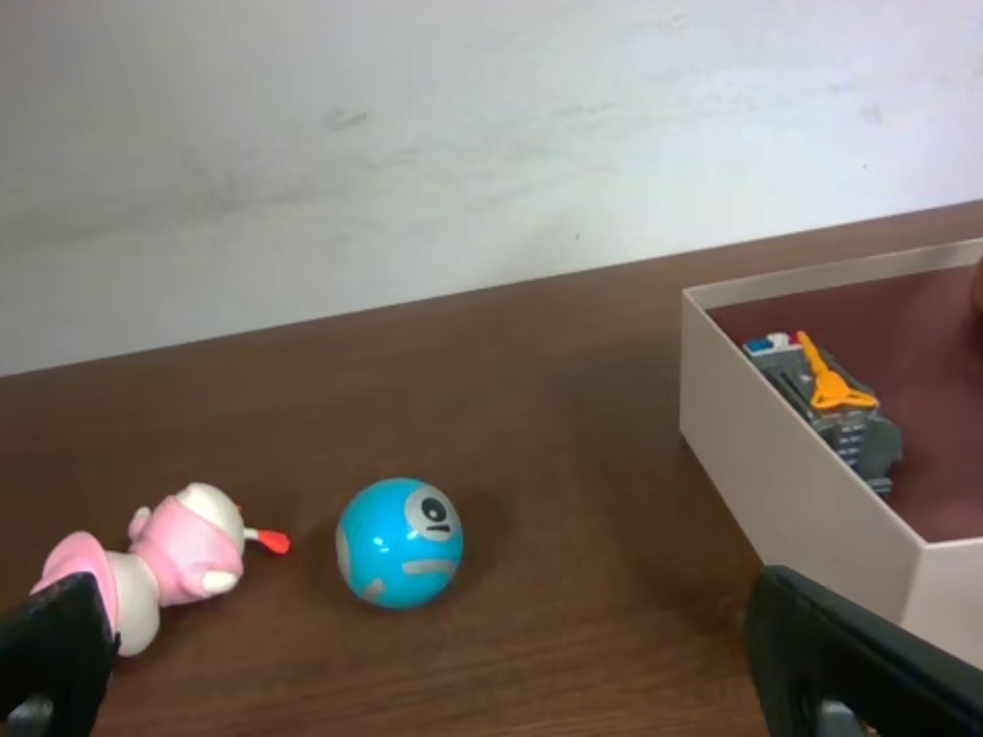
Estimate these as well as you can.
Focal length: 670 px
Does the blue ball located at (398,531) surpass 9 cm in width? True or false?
False.
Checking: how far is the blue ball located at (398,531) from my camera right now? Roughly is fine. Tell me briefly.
Close to 29 cm.
